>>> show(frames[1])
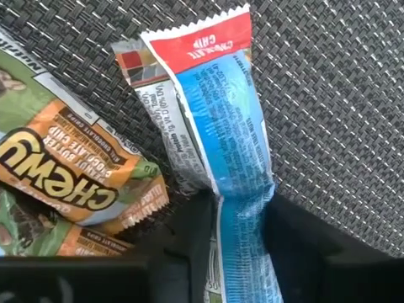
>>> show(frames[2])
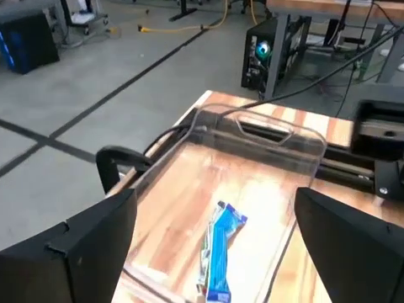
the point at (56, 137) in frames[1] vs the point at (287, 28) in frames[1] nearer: the point at (56, 137) in frames[1]
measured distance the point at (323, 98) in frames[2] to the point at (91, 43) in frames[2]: 2908 millimetres
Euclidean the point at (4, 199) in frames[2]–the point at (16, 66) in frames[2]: 1837 millimetres
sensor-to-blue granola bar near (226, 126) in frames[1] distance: 84 millimetres
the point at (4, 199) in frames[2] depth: 1486 millimetres
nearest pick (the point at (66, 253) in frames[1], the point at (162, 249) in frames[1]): the point at (162, 249) in frames[1]
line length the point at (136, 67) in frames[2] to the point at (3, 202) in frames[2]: 1821 millimetres
